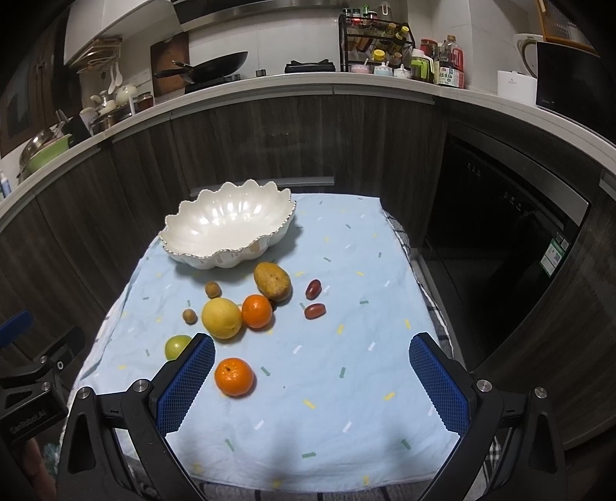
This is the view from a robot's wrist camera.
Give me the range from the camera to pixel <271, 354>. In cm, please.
28.7 cm
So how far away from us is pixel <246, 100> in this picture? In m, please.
0.616 m
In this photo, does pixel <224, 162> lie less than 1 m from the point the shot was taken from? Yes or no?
yes
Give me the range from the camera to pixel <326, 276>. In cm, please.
38.6 cm
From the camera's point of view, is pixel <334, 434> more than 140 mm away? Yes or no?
yes
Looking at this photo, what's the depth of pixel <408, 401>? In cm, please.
22.4 cm
